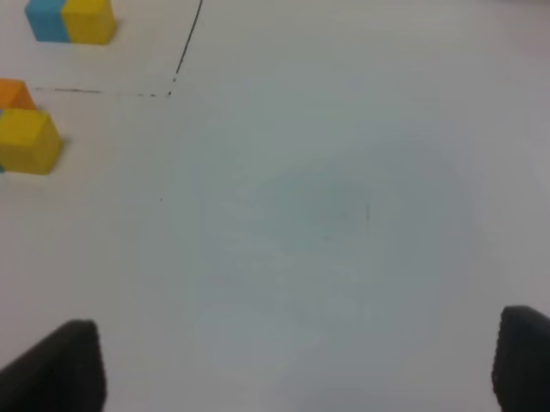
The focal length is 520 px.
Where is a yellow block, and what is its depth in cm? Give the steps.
Location: (27, 142)
Opposite edges: (31, 109), (31, 173)
Apparent size = 173 - 109 = 64 px
Actual size ~ 5.8 cm
Distance = focal length * actual size / apparent size = 520 * 5.8 / 64 = 47.1 cm
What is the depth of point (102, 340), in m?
0.383
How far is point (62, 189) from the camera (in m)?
0.472
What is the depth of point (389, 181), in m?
0.481
